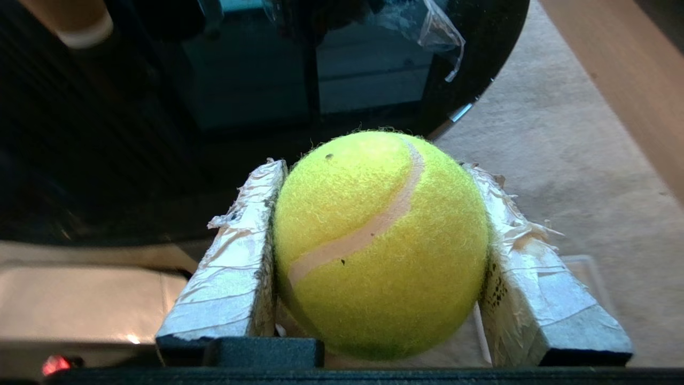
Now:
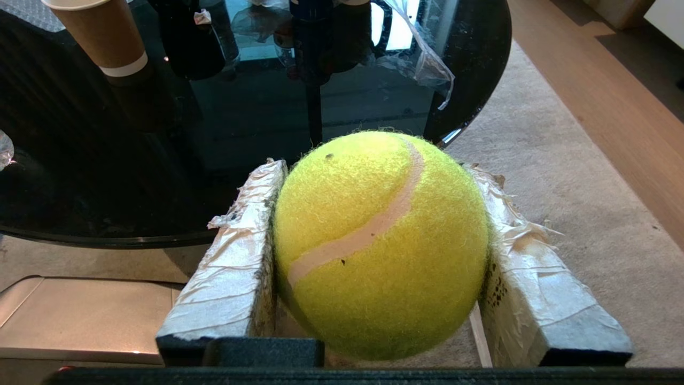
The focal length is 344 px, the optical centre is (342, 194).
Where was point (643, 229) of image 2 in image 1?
[650, 196]
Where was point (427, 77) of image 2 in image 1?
[433, 42]
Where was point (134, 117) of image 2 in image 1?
[102, 95]
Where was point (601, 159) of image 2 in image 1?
[613, 120]
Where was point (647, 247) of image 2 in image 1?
[653, 214]
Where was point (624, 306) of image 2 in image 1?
[626, 275]
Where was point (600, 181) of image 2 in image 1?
[610, 145]
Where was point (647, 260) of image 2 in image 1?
[652, 228]
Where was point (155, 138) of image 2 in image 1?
[127, 120]
